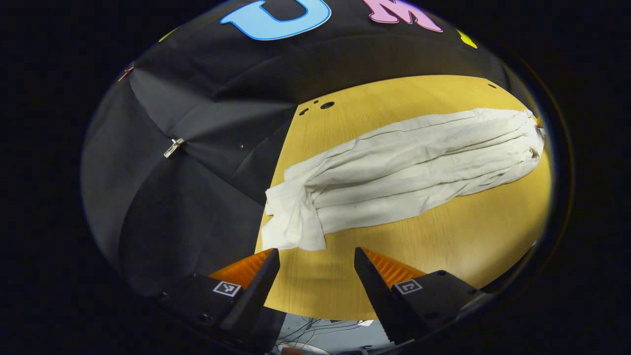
<question>Does pixel x=318, y=131 appear deeper in the image than the trousers near x=403, y=167?
1. Yes
2. No</question>
<answer>1. Yes</answer>
<question>Pick the nearer of pixel x=350, y=189 and pixel x=287, y=79.
1. pixel x=287, y=79
2. pixel x=350, y=189</question>
<answer>2. pixel x=350, y=189</answer>
<question>Give me the direct distance from pixel x=450, y=188 to the trousers near x=403, y=167.
1. 80 millimetres
2. 49 millimetres</question>
<answer>1. 80 millimetres</answer>
<question>Find the real distance, not the image one, between pixel x=224, y=283 and pixel x=384, y=269.
1. 233 millimetres
2. 108 millimetres
3. 50 millimetres</question>
<answer>2. 108 millimetres</answer>
<question>In terms of distance to the camera, which is greater: pixel x=224, y=283 or pixel x=342, y=217?
1. pixel x=342, y=217
2. pixel x=224, y=283</question>
<answer>1. pixel x=342, y=217</answer>
<question>For this image, determine the depth of pixel x=384, y=269.
1. 90 millimetres
2. 162 millimetres</question>
<answer>1. 90 millimetres</answer>
<question>how far between pixel x=350, y=189 and pixel x=287, y=79
1. 114 millimetres
2. 245 millimetres
3. 525 millimetres</question>
<answer>3. 525 millimetres</answer>
